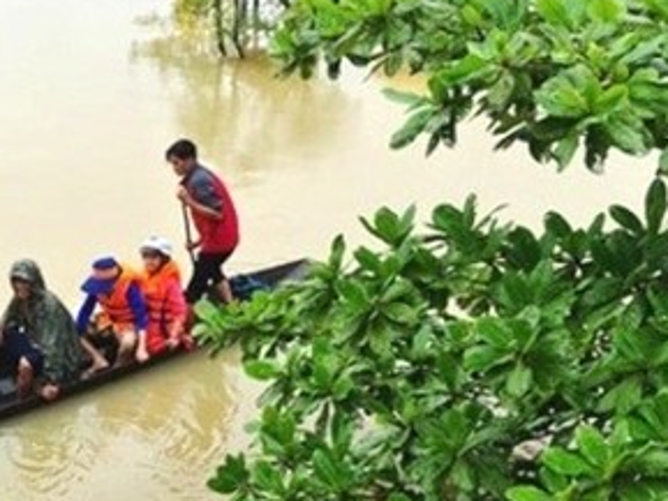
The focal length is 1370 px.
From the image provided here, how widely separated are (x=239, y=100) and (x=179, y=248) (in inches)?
146

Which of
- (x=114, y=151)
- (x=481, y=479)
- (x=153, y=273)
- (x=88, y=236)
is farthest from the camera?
(x=114, y=151)

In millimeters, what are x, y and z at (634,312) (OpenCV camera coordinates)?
(641, 131, 3080)

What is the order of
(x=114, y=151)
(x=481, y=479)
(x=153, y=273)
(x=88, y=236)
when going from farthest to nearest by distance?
(x=114, y=151)
(x=88, y=236)
(x=153, y=273)
(x=481, y=479)

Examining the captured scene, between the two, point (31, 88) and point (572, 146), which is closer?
point (572, 146)

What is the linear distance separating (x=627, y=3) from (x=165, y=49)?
1184 centimetres

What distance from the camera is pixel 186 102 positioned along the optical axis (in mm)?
12625

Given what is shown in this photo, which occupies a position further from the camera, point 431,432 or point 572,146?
point 431,432

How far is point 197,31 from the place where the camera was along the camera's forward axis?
14993 mm

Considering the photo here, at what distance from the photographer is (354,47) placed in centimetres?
301

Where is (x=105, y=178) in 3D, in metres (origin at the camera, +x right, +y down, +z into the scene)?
(-1.77, -0.55, 10.53)

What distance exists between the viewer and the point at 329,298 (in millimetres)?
3525

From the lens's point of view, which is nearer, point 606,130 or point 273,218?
point 606,130

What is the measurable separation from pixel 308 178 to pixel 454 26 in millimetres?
7846

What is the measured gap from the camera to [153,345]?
7404mm

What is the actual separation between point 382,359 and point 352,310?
5.3 inches

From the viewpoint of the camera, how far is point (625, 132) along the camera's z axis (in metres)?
2.53

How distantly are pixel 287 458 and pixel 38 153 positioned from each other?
26.1 feet

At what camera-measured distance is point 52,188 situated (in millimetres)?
10256

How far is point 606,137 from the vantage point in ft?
8.39

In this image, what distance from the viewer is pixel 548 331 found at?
3.01m

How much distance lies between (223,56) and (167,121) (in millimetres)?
2303

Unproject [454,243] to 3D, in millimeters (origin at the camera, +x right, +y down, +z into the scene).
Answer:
(289, -19, 3415)
